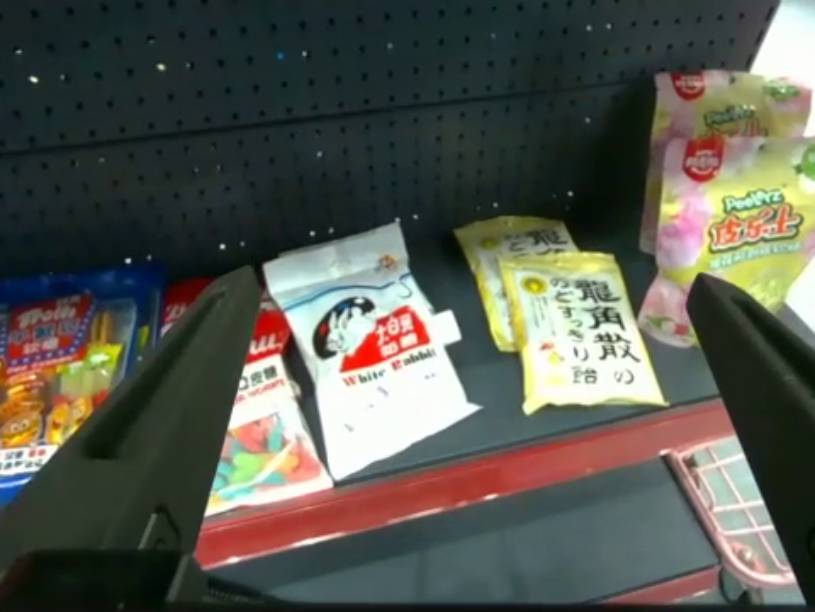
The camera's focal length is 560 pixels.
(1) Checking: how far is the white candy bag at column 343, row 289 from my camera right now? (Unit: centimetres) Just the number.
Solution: 52.5
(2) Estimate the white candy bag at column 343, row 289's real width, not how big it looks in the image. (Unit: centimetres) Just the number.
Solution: 12.4
